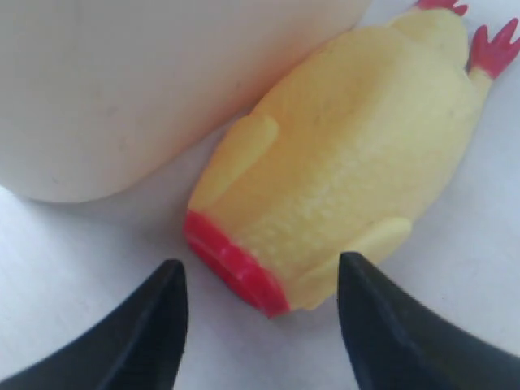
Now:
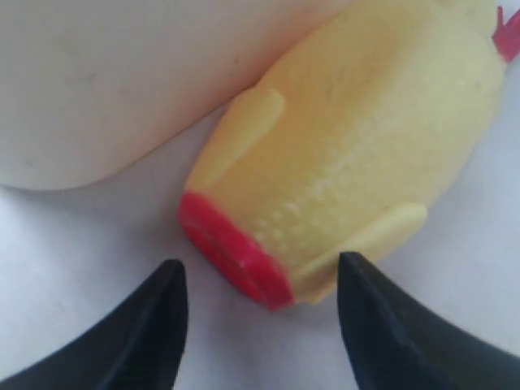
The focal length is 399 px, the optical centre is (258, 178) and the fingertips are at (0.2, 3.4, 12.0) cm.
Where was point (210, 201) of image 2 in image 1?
[211, 219]
